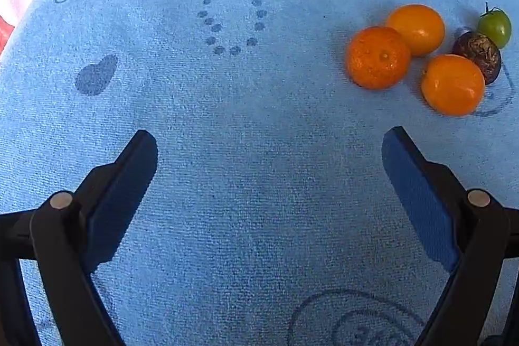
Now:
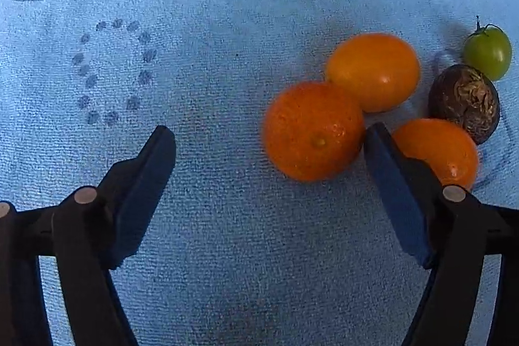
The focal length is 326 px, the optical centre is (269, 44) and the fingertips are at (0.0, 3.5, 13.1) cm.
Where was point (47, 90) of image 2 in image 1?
[177, 32]
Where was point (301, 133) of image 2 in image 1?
[373, 50]
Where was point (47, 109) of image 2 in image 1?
[178, 44]
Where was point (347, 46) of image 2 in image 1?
[398, 10]
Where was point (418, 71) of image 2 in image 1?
[444, 31]
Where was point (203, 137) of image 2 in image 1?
[303, 63]
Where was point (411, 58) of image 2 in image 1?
[440, 21]
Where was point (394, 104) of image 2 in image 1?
[428, 51]
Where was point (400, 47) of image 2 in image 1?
[433, 14]
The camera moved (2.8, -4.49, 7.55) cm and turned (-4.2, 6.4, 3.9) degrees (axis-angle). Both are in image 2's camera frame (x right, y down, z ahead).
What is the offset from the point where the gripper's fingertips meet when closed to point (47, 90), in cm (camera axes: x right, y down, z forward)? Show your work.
Same point in image 1: (177, 32)
Lens distortion: too large to triangulate
Depth by eye ≈ 14.6 cm
Right of the camera ≈ -12.1 cm
Down from the camera ≈ 2.5 cm
Offset = (right, down, depth) - fingertips = (-12.1, 2.5, 14.6) - (0.0, 3.5, 13.1) = (-12.1, -1.0, 1.5) cm
Is that point where the fingertips would close? no
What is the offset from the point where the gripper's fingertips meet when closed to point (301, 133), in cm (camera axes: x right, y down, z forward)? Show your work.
Same point in image 1: (373, 50)
Lens distortion: small
Corrected for the turn = (373, 50) rotated by (4.2, -6.4, -3.9) degrees = (334, 21)
Shift in y = 21 - 133 = -112 px
Pixels from centre = 21 - 44 = -23 px
Depth = (focal length × move down - pixels from centre × move ahead) / shift = (326 × (-4.49) - (-23) × 7.55) / (-112) = (-1463.74 - (-173.65)) / (-112) = -1290.09 / (-112) = 11.5 cm
Right of the camera ≈ 1.1 cm
Down from the camera ≈ 3.3 cm
Offset = (right, down, depth) - fingertips = (1.1, 3.3, 11.5) - (0.0, 3.5, 13.1) = (1.1, -0.2, -1.6) cm
Is that point where the fingertips would close? yes
